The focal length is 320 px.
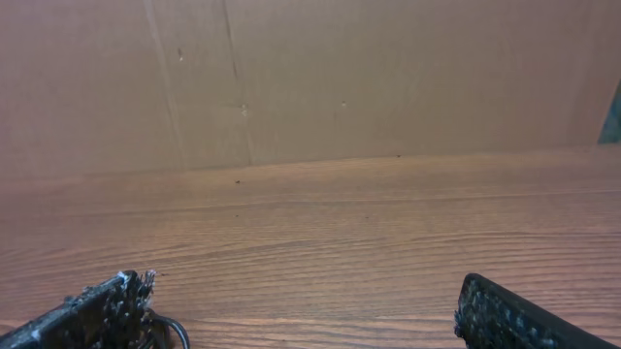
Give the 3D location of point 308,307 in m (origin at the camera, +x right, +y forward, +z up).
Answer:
(0.000, 0.314, -0.135)

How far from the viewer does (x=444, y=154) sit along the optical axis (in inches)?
23.91

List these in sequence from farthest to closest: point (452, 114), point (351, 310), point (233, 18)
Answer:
point (452, 114)
point (233, 18)
point (351, 310)

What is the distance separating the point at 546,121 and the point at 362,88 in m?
0.346

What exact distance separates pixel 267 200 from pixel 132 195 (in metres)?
0.270

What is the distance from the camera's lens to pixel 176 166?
67.1 cm

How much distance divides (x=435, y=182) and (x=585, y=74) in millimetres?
329

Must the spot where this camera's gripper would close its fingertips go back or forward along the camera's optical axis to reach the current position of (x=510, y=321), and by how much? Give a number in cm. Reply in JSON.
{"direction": "back", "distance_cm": 2.2}

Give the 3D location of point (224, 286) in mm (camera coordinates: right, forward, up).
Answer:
(-93, 351, -127)

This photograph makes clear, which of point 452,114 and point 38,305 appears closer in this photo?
point 38,305

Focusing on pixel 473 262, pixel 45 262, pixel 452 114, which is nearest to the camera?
pixel 473 262

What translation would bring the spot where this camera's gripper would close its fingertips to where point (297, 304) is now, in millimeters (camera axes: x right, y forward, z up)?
(-10, 224, -99)

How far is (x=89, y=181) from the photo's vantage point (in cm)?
66.3

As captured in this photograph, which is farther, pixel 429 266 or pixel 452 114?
pixel 452 114

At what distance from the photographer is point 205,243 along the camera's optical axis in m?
0.425

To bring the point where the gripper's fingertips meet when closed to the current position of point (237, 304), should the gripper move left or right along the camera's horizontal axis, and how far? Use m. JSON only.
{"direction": "left", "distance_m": 0.073}

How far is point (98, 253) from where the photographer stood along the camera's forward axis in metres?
0.429

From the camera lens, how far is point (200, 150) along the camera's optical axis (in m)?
0.652

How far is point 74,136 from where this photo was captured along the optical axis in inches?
25.96

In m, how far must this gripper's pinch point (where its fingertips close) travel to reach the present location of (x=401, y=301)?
0.252

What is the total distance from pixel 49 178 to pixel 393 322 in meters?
0.783

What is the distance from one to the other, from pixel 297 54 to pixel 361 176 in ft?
0.806

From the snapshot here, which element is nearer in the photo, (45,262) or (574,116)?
(45,262)

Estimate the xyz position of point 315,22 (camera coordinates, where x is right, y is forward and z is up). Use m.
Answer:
(0.014, 0.538, 0.257)

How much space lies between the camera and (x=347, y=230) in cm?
42.3

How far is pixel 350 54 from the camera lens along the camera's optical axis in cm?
55.4

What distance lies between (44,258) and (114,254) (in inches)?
4.15
